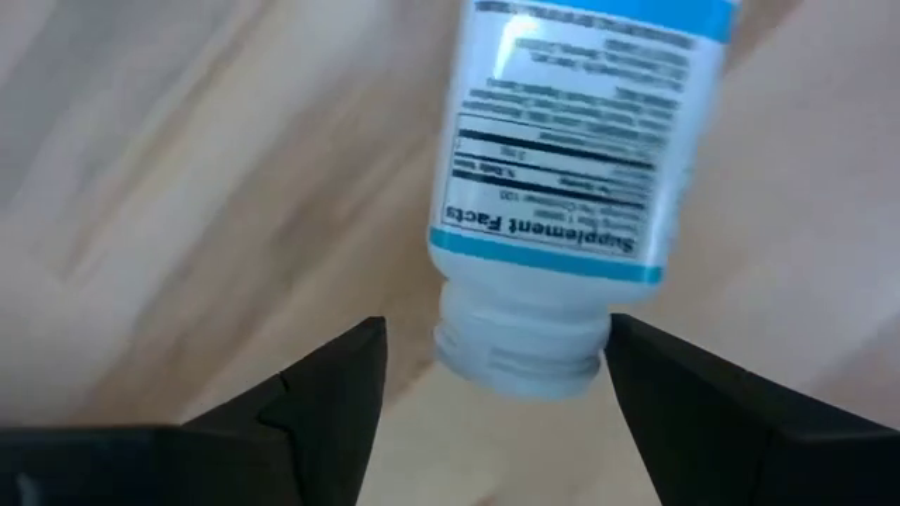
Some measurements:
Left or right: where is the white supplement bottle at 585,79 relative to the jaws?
Right.
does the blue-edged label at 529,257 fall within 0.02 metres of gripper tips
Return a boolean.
False
